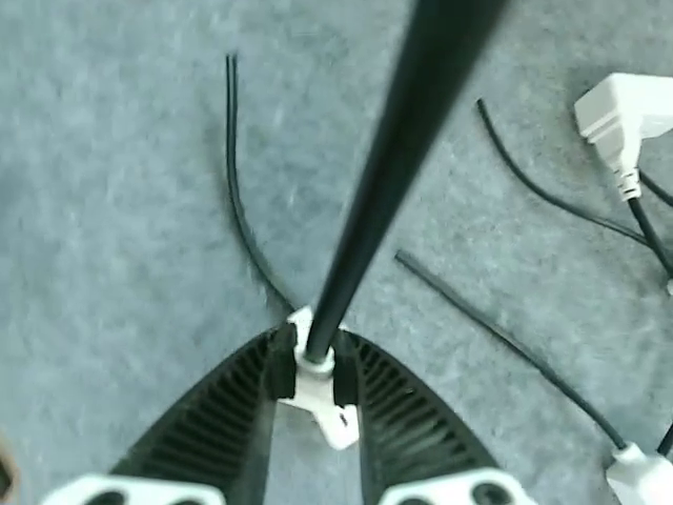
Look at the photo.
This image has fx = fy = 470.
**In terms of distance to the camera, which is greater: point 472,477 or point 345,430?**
point 345,430

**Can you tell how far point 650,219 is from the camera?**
around 244 mm

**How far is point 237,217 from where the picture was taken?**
around 216 mm

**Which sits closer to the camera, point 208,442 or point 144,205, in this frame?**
point 208,442

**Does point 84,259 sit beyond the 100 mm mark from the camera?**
yes

